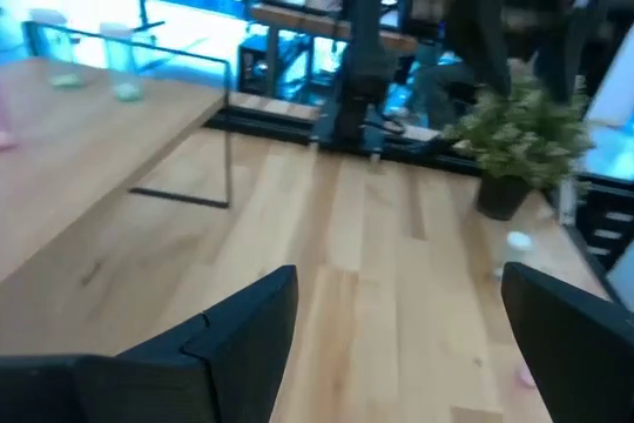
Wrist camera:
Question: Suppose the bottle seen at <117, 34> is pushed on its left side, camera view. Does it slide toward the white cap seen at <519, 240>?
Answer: yes

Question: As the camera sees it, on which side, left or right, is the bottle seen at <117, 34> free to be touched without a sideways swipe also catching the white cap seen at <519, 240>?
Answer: left

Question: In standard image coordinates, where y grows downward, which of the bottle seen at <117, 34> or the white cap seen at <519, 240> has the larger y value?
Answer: the white cap

